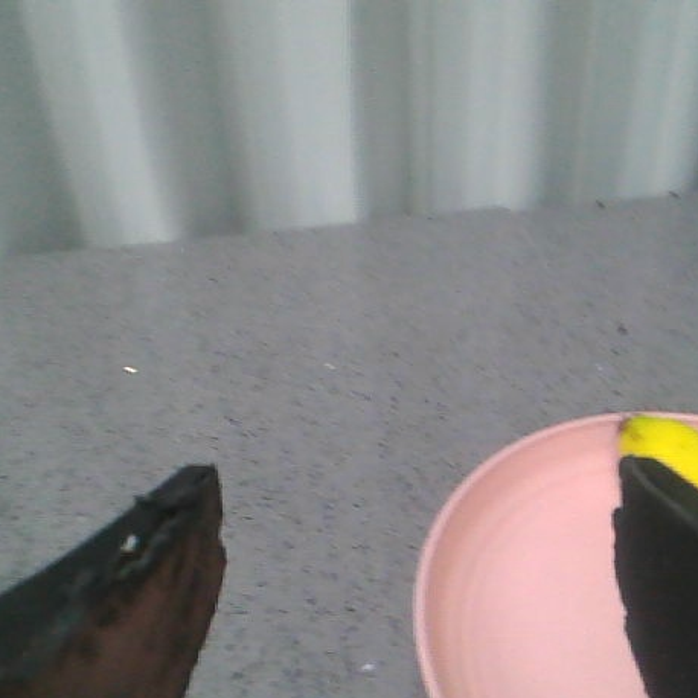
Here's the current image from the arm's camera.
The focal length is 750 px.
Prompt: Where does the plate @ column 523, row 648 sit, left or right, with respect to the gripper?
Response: The plate @ column 523, row 648? right.

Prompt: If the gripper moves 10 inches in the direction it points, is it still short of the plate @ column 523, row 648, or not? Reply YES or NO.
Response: NO

